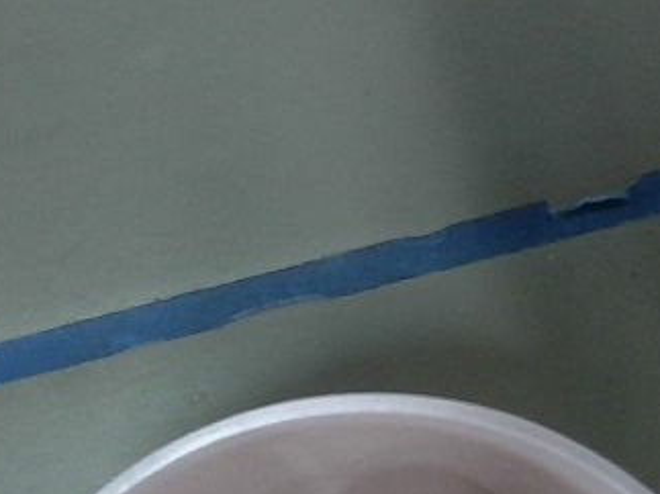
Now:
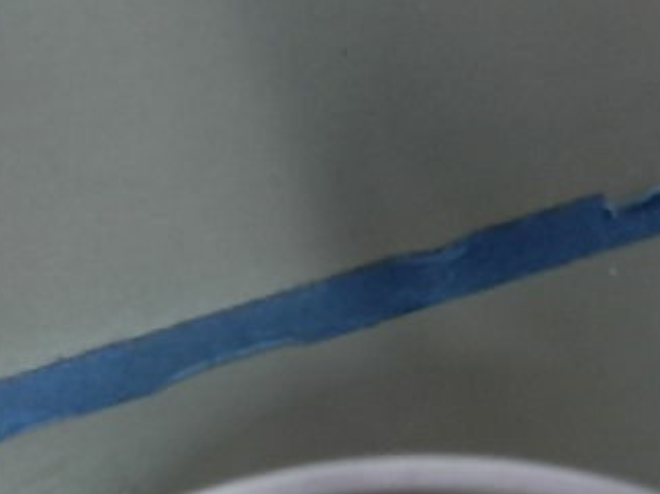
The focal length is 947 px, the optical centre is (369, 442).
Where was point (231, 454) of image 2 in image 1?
[271, 374]
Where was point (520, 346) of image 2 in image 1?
[480, 308]
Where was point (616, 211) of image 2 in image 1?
[556, 214]
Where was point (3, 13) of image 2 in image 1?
[132, 58]
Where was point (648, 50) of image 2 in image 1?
[587, 98]
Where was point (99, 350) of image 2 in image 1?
[183, 295]
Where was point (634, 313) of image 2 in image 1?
[565, 289]
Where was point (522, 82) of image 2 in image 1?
[492, 119]
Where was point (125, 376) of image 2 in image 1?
[201, 315]
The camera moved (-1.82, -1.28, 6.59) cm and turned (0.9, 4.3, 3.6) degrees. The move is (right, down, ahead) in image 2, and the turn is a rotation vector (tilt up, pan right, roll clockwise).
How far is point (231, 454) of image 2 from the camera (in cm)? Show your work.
Same point in image 1: (271, 374)
Lens distortion: small
With the camera's turn undone = (271, 374) rotated by (-0.9, -4.3, -3.6) degrees = (195, 397)
Disparity in y = 397 - 454 = -57 px
Pixels from centre = 397 - 442 = -45 px
Depth = (focal length × move down - pixels from centre × move ahead) / disparity = (947 × (-1.28) - (-45) × 6.59) / (-57) = (-1212.16 - (-296.55)) / (-57) = -915.61 / (-57) = 16.1 cm
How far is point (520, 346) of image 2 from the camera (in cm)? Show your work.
Same point in image 1: (480, 308)
Lens distortion: small
With the camera's turn undone = (480, 308) rotated by (-0.9, -4.3, -3.6) degrees = (400, 319)
Disparity in x = 400 - 520 = -120 px
Pixels from centre = 400 - 369 = 31 px
Depth = (focal length × move right - pixels from centre × move ahead) / disparity = (947 × (-1.82) - 31 × 6.59) / (-120) = (-1723.54 - 204.29) / (-120) = -1927.83 / (-120) = 16.1 cm
